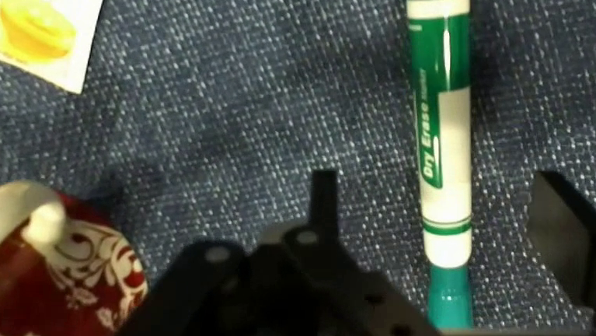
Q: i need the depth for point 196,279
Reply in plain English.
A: Point 196,279 is at a depth of 11.0 cm.
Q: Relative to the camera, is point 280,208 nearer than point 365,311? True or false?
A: False.
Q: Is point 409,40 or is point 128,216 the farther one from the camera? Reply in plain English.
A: Between point 409,40 and point 128,216, the greater distance from the camera belongs to point 128,216.
